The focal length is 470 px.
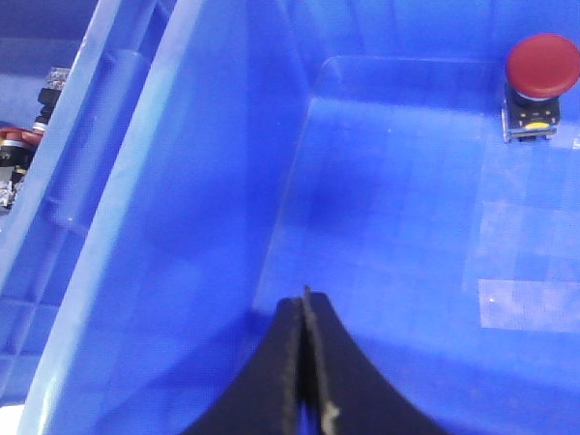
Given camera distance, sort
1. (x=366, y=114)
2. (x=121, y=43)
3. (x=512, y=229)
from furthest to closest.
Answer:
(x=366, y=114) → (x=512, y=229) → (x=121, y=43)

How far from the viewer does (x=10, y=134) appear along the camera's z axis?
1.473 feet

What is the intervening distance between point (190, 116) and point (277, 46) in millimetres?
108

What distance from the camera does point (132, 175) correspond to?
22.1 centimetres

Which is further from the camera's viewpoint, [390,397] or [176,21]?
[176,21]

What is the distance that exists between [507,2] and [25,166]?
420mm

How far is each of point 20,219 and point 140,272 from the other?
0.207 feet

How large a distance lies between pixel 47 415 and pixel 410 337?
0.698 ft

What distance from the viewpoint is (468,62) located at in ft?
1.170

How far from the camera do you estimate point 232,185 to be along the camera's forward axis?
29.8 cm

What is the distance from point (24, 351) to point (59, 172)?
3.69 inches

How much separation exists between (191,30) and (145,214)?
0.096 m

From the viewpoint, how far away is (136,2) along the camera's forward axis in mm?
276

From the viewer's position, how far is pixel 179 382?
10.86 inches

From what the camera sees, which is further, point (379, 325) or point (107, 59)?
point (379, 325)

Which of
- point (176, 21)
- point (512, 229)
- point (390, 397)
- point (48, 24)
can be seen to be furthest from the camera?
point (48, 24)

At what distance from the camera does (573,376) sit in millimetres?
282

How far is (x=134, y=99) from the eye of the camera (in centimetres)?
27.0

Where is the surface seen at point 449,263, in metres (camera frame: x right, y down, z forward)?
(0.108, 0.031, 0.322)

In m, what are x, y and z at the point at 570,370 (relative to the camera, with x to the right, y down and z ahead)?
(0.165, 0.090, 0.284)

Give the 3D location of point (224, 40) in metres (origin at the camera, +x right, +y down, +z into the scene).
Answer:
(-0.037, -0.099, 0.265)

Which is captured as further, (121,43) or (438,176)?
(438,176)

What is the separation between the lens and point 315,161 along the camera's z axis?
37.4cm
